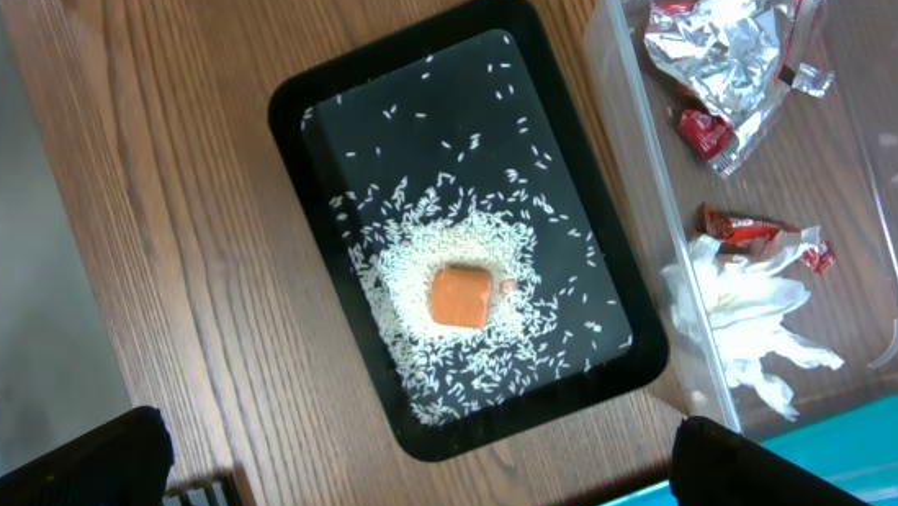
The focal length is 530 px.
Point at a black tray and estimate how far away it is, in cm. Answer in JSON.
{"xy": [498, 10], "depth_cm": 36.6}
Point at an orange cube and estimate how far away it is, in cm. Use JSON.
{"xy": [462, 287], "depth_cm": 35.5}
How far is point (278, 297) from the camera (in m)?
0.394
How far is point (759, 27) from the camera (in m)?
0.338
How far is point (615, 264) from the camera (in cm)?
36.9
